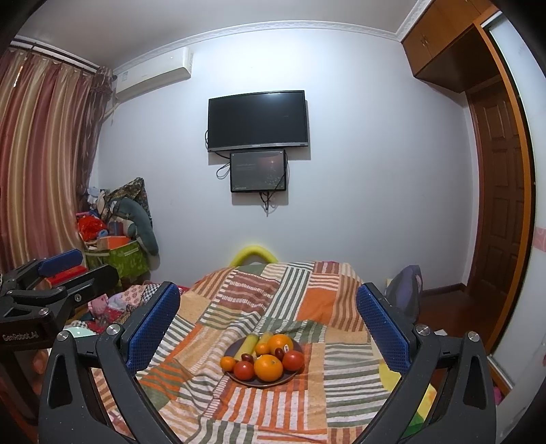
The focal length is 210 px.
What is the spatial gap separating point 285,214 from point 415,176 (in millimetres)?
1123

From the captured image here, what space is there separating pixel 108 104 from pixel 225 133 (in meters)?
1.55

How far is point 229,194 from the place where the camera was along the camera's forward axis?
1.55 metres

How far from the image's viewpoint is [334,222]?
1.50 metres

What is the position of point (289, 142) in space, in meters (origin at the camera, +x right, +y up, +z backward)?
(0.157, 0.577, -1.377)

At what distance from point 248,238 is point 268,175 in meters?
0.49

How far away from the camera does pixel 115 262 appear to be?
4.145ft

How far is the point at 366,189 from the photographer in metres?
1.43

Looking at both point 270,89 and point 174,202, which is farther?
point 174,202

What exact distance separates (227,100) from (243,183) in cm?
65.9

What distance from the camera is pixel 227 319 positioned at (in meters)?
0.62

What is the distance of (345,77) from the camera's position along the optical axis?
1.29m

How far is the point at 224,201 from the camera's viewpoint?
1564 millimetres

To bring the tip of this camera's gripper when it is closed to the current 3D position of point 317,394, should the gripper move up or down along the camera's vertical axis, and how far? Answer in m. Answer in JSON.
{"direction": "down", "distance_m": 0.286}

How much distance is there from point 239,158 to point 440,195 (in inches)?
67.14

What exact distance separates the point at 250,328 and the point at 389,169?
4.833ft

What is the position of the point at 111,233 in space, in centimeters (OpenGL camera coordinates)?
(-124.0, -5.5, -135.3)

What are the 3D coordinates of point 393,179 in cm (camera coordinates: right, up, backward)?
(98.3, 36.3, -138.9)

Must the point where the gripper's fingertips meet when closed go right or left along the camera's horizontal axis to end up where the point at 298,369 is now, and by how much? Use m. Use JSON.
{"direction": "right", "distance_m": 0.070}

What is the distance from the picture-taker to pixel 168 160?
61.30 inches

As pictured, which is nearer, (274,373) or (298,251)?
(274,373)

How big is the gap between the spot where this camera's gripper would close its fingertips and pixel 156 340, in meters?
0.07

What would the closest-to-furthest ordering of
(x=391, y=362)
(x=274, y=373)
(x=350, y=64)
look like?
(x=391, y=362)
(x=274, y=373)
(x=350, y=64)

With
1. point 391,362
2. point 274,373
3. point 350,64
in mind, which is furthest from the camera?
point 350,64

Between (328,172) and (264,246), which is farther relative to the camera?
(264,246)

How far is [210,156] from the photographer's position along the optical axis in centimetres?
152.0

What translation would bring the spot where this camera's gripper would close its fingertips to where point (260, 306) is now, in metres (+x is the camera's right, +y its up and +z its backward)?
(-0.021, -0.231, -0.543)
